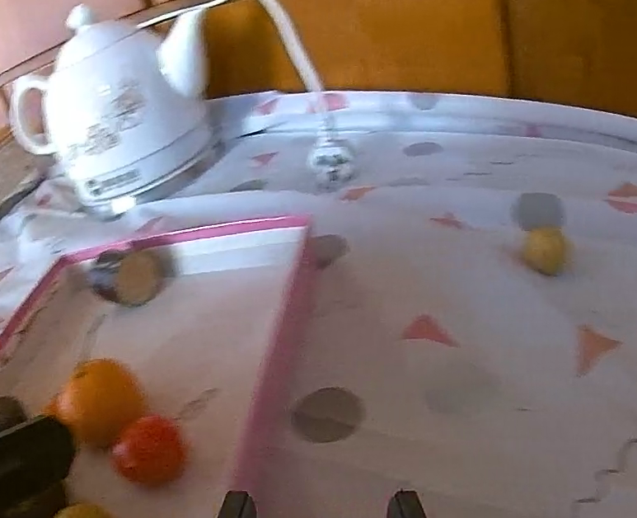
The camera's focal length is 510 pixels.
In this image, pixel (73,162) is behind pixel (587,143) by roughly 66 mm.
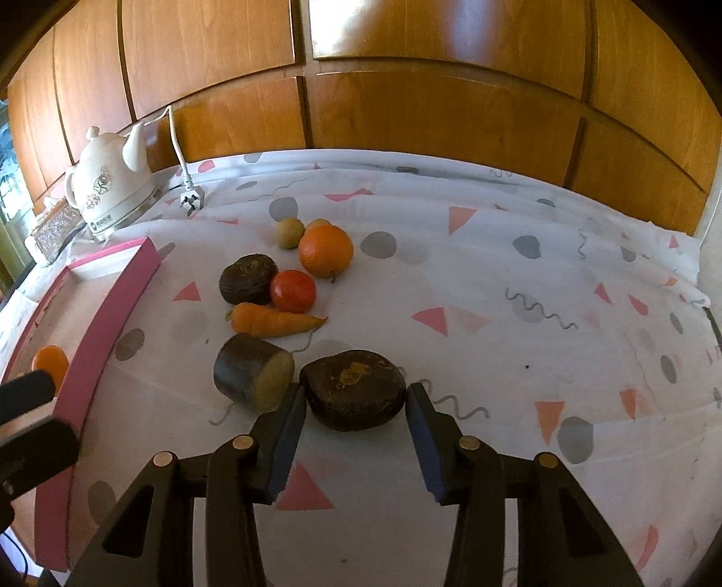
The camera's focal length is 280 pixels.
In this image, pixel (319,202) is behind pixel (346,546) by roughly 150 mm.
